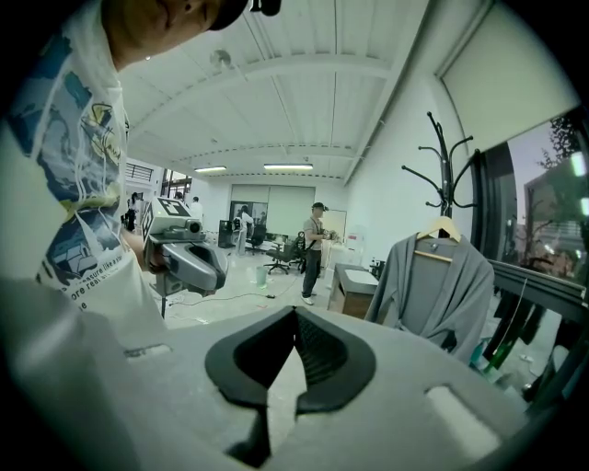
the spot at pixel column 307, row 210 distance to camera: 454 centimetres.
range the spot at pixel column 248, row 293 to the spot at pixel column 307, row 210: 323 centimetres.
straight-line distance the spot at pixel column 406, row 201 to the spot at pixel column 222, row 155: 431 centimetres.
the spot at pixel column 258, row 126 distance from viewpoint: 222 centimetres.
